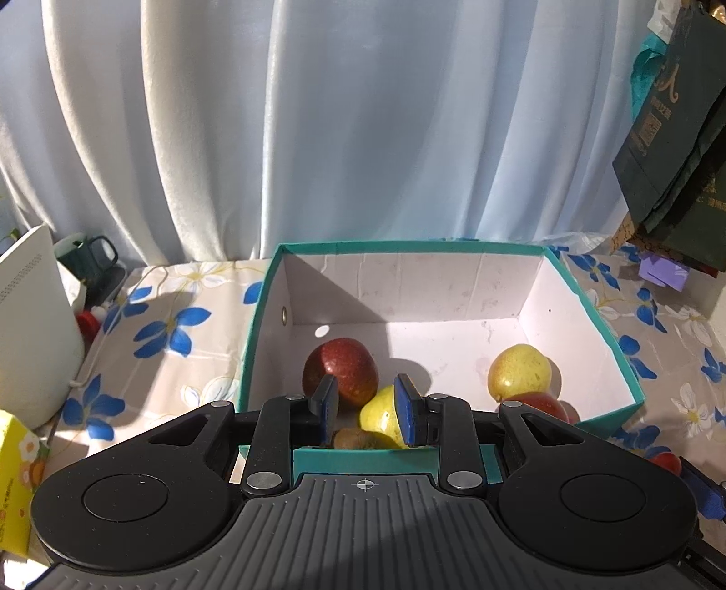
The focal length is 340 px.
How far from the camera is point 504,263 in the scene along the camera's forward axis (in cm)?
34.5

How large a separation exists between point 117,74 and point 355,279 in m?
0.412

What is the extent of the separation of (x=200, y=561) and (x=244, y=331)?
35.4cm

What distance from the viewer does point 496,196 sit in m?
0.496

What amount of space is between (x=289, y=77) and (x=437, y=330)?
0.333 m

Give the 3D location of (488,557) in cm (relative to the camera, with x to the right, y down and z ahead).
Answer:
(2.0, 4.2, 4.0)

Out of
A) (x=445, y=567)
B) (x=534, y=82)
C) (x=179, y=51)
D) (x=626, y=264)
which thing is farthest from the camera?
(x=626, y=264)

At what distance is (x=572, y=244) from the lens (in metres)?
0.542

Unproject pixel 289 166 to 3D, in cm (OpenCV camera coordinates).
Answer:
(-9.0, -15.9, 39.3)

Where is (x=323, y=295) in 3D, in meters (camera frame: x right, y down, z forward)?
(-0.042, 0.000, 0.359)

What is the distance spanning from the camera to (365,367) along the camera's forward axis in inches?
10.51

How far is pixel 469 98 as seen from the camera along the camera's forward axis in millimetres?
384

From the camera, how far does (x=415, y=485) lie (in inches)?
2.35

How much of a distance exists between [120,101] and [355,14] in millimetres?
316

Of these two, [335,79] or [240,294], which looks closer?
[335,79]

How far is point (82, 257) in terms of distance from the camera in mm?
378

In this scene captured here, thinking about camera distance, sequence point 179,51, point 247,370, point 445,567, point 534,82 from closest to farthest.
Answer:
1. point 445,567
2. point 247,370
3. point 179,51
4. point 534,82

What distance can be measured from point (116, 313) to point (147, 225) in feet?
0.463

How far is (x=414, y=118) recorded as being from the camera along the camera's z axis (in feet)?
1.308

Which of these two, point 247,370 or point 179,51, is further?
point 179,51

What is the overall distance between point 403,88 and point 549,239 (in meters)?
0.369

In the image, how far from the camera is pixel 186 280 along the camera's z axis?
444mm

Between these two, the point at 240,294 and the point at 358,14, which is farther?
the point at 240,294
